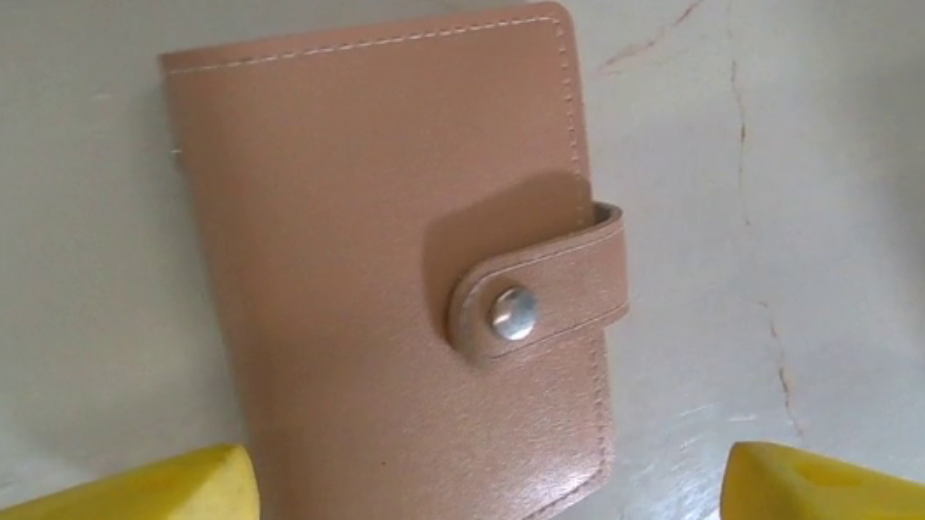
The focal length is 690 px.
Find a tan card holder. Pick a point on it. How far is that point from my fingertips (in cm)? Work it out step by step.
Where the fingertips would meet: at (488, 479), depth: about 9.4 cm
Tan card holder: at (416, 258), depth: about 11.8 cm
Forward = object depth - fingertip depth = 11.8 - 9.4 = 2.4 cm
Right of the fingertips: about -1.2 cm
Down from the fingertips: about -2.9 cm
Distance = sqrt(forward^2 + right^2 + down^2) = sqrt(2.4^2 + (-1.2)^2 + (-2.9)^2) = 4.0 cm
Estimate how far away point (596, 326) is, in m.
0.139
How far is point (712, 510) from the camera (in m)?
0.193
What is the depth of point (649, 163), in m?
0.161
